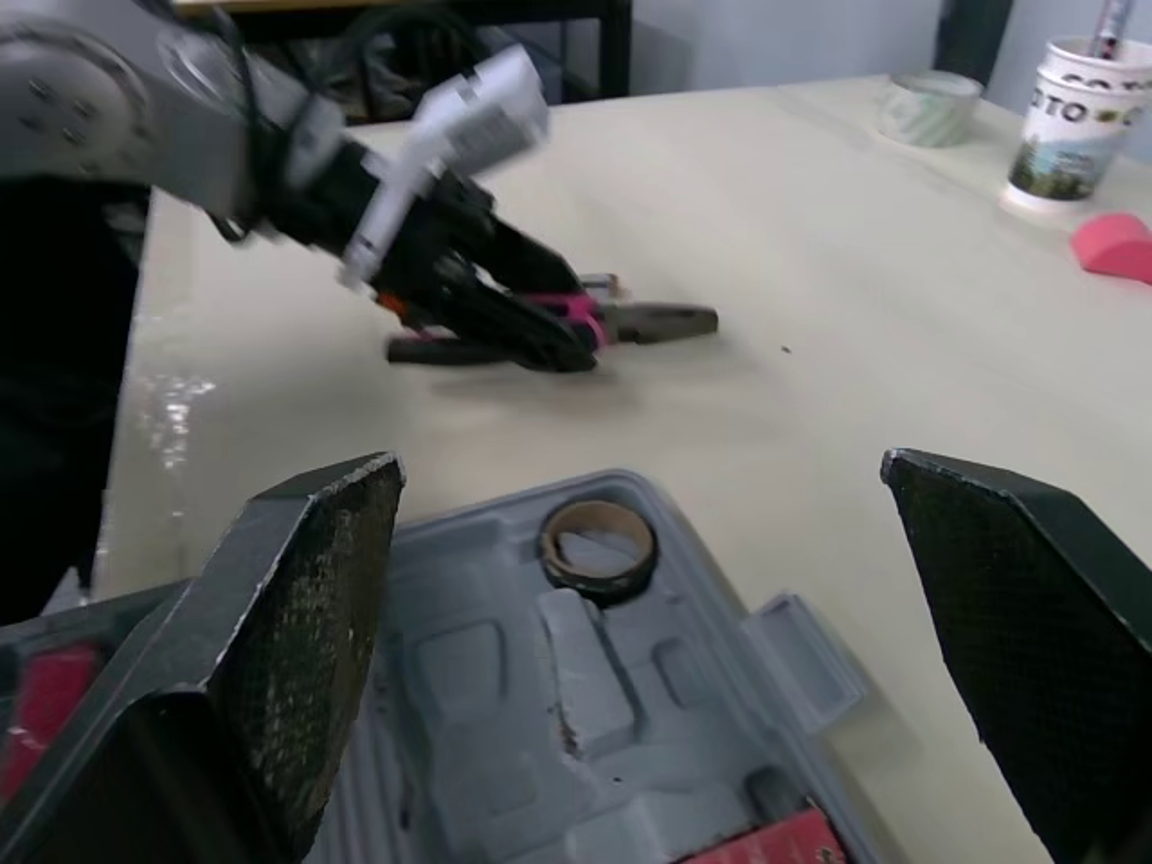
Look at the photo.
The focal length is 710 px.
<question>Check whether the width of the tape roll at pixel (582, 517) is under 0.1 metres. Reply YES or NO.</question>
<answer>YES.</answer>
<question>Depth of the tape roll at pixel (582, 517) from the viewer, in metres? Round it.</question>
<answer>0.27 metres.</answer>
